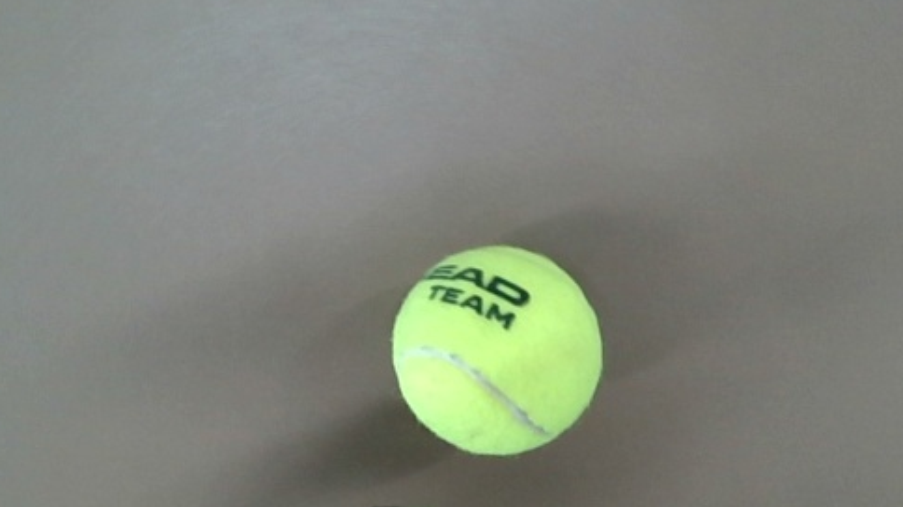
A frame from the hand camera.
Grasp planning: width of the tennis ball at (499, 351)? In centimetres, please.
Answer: 6.5 centimetres
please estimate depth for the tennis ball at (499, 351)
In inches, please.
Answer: 8.1 inches
